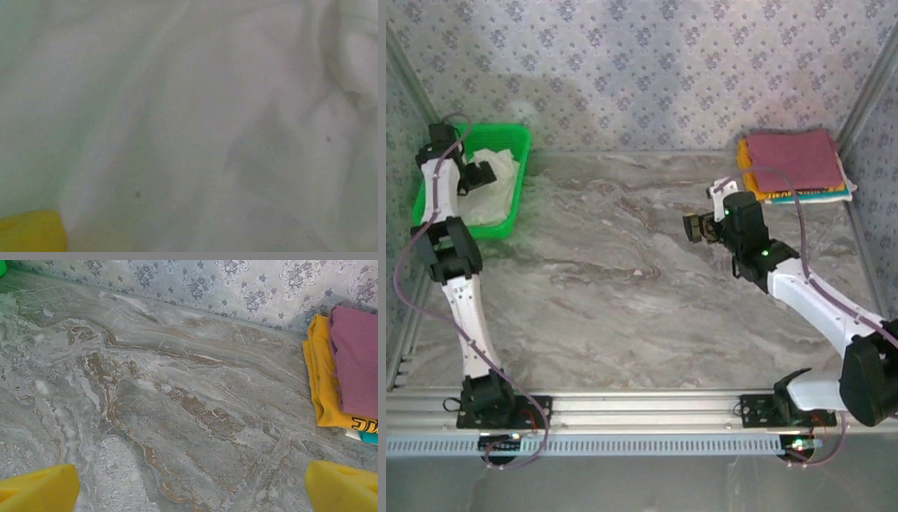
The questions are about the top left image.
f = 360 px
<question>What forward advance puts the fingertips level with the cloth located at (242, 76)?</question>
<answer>3.9 centimeters.</answer>
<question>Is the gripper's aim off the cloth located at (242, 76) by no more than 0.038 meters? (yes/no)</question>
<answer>Yes.</answer>
